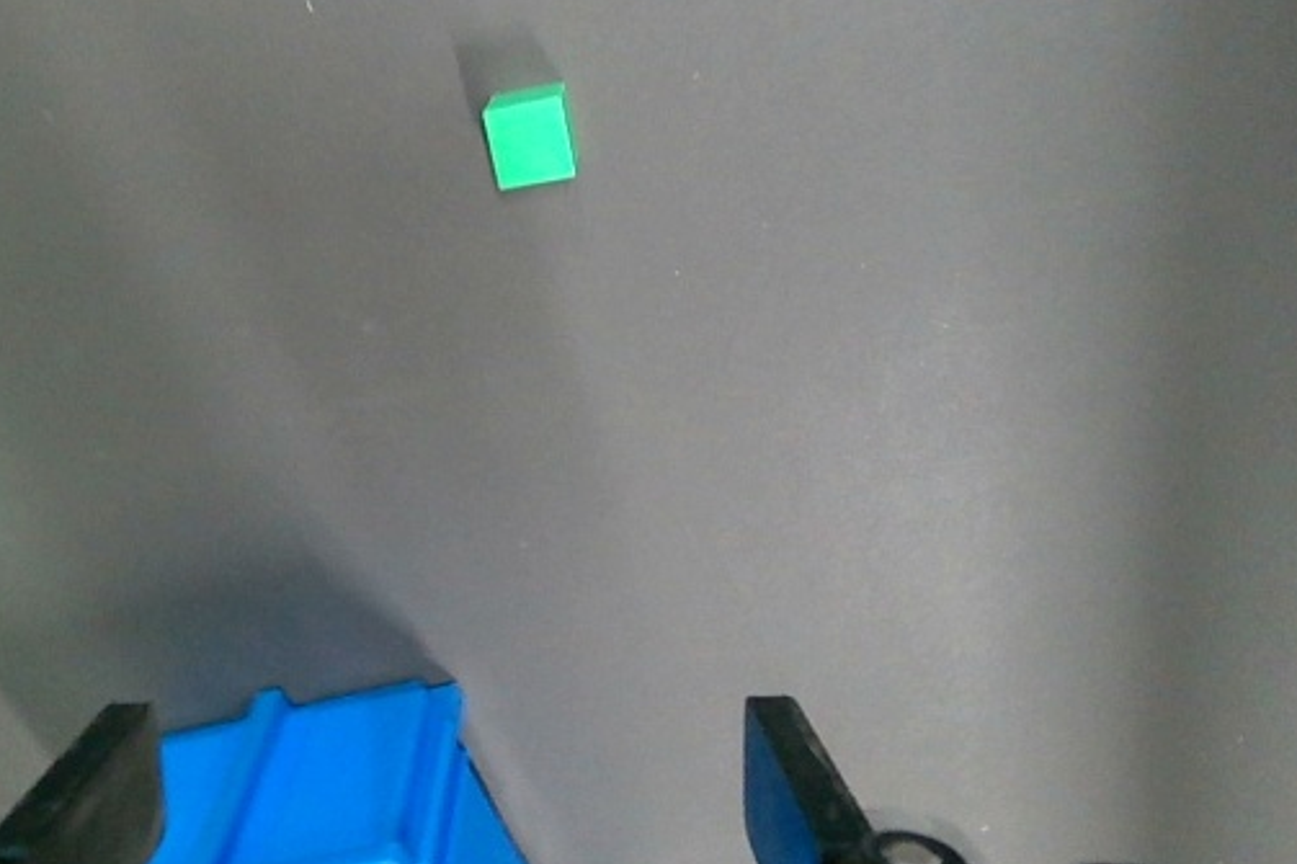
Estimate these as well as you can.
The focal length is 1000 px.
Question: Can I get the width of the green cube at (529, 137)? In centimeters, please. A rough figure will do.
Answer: approx. 4 cm

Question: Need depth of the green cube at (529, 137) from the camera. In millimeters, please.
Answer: approx. 446 mm

